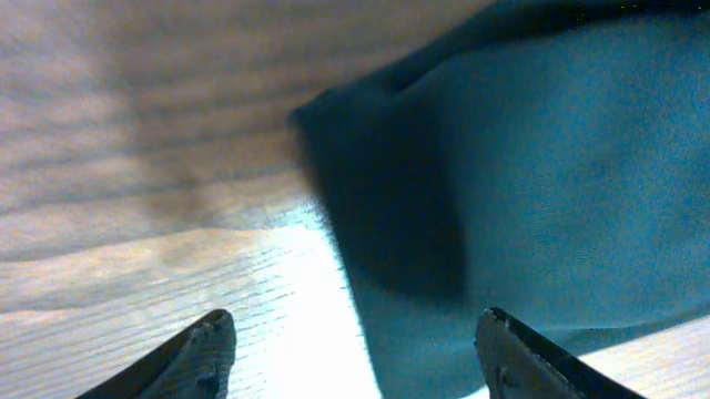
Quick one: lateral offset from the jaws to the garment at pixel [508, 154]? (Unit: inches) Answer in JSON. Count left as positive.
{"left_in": -2.2}

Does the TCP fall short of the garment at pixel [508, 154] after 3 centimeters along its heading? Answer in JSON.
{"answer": true}

